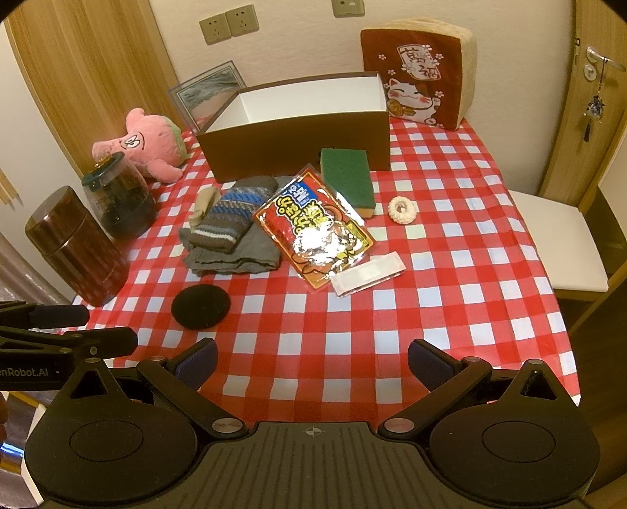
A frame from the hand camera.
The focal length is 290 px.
The breadth of the white scrunchie @ (403, 210) is about 4.6 centimetres.
The direct distance between the white scrunchie @ (403, 210) and the green sponge @ (347, 176) works out to 10.0 centimetres.
